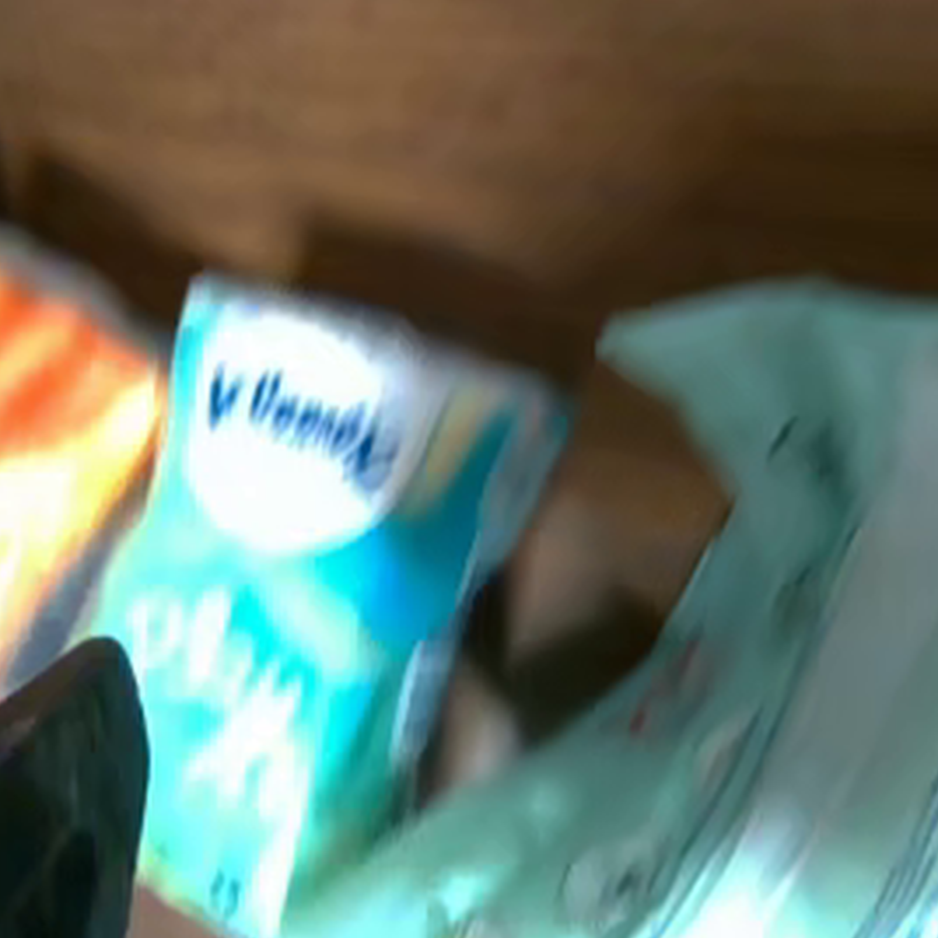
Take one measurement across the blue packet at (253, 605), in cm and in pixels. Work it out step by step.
Actual span ~ 4.6 cm
Opposite edges: (117, 549), (447, 685)
Apparent span = sqrt((447 - 117)**2 + (685 - 549)**2) = 357 px
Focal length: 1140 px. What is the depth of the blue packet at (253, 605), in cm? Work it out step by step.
Distance = focal length * actual span / apparent span = 1140 * 4.6 / 357 = 14.7 cm
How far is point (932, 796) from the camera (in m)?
0.117
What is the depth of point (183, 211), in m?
0.185
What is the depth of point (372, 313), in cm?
17.4
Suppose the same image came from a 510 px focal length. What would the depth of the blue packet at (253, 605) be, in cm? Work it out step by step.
Distance = focal length * actual span / apparent span = 510 * 4.6 / 357 = 6.6 cm
